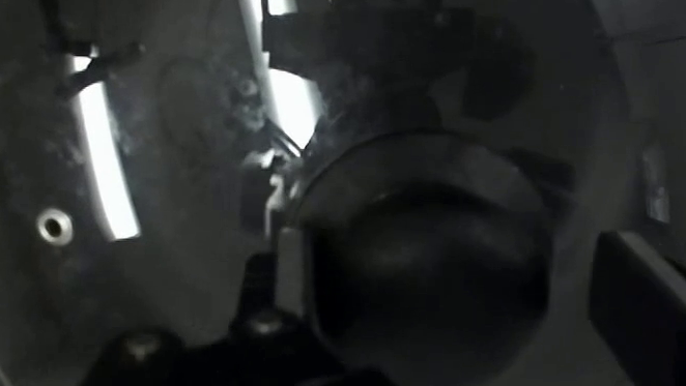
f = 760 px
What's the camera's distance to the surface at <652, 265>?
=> ~5.8 inches.
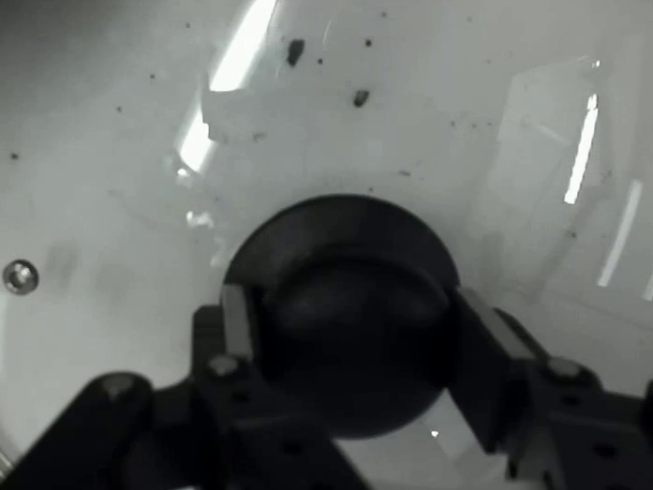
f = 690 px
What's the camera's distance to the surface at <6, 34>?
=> ~7.2 inches.
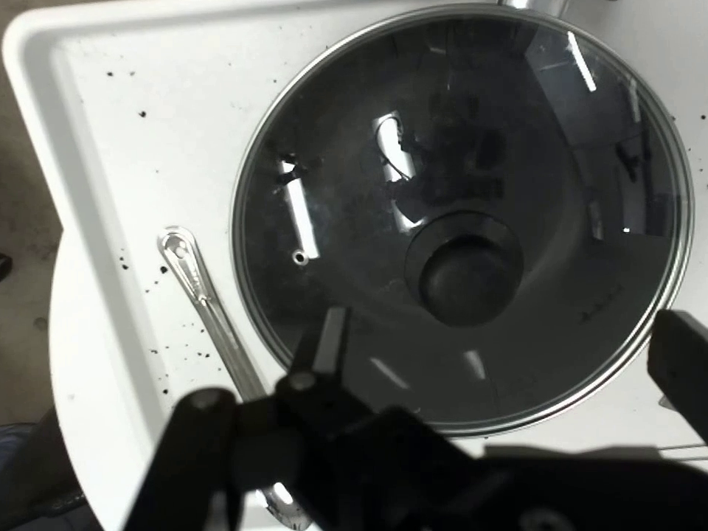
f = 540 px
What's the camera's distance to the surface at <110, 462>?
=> ~20.9 inches.
